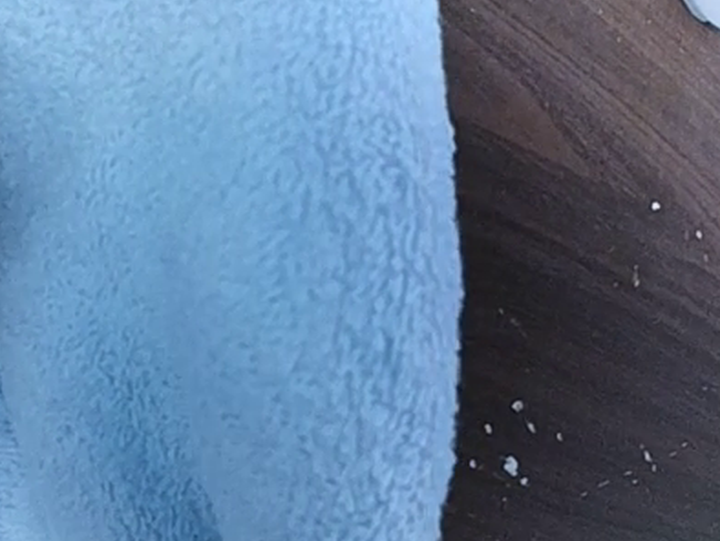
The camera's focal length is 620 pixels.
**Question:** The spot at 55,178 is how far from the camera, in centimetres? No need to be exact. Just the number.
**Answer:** 10

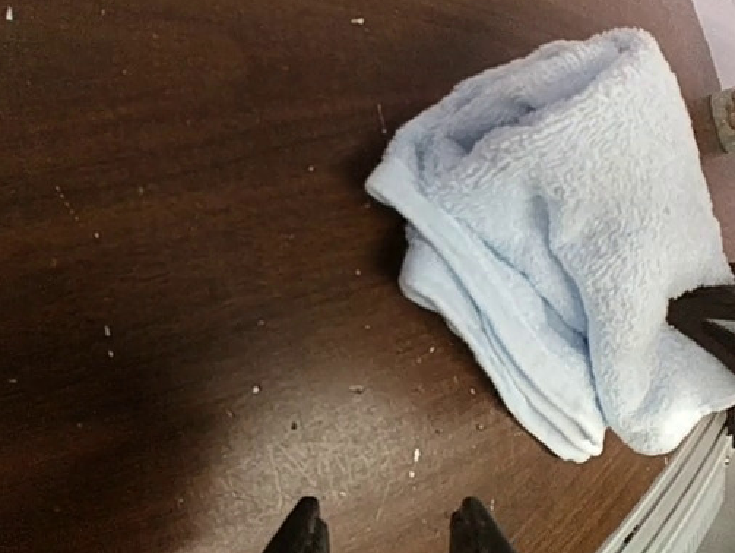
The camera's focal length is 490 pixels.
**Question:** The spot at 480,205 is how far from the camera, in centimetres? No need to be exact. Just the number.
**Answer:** 15

